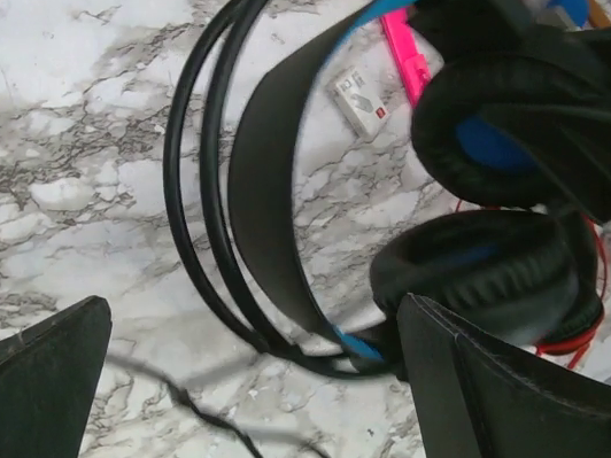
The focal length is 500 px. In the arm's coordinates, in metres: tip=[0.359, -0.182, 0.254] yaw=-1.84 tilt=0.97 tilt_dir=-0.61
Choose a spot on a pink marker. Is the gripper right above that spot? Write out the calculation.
Pink marker: pixel (410, 60)
Going straight down, the gripper lands at: (123, 276)
Error right in the picture ≈ 0.253 m
Error up in the picture ≈ 0.195 m
Picture right, in the arm's axes = (cos(yaw), sin(yaw)) = (cos(-1.84), sin(-1.84)) = (-0.266, -0.964)
Picture up, in the arm's axes = (-sin(yaw), cos(yaw)) = (0.964, -0.266)
Move = error right × picture right + error up × picture up = 0.253 × (-0.266, -0.964) + 0.195 × (0.964, -0.266) = (0.121, -0.296) m
Goal = tip + move = (0.359, -0.182) + (0.121, -0.296) = (0.480, -0.478) m
Distance to move = √(0.121² + (-0.296)²) = 0.320 m
Lined up (within 0.02 m)? 0.320 ≥ 0.02, so no
